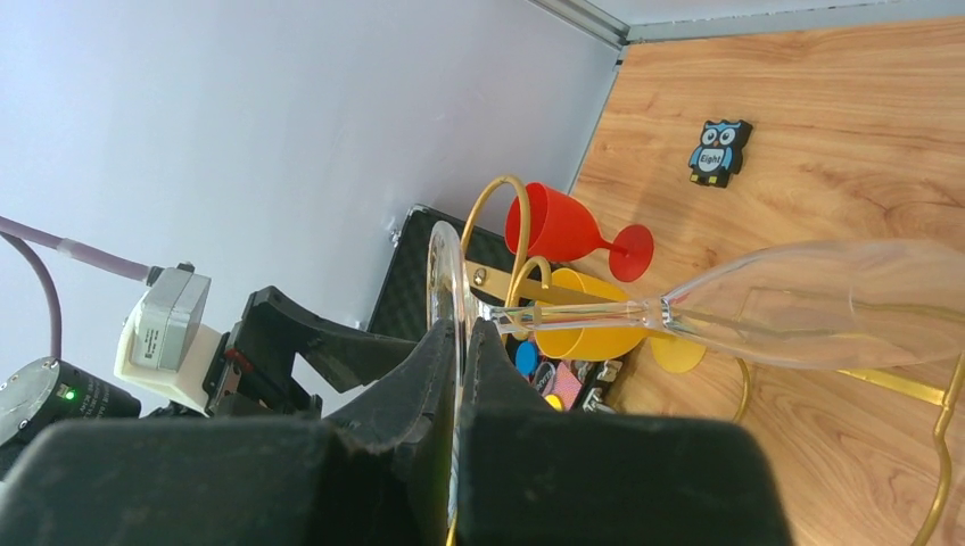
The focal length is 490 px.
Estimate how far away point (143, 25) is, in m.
0.571
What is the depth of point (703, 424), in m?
0.035
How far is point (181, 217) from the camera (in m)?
0.662
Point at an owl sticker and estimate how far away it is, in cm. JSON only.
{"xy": [715, 159], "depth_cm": 51.7}
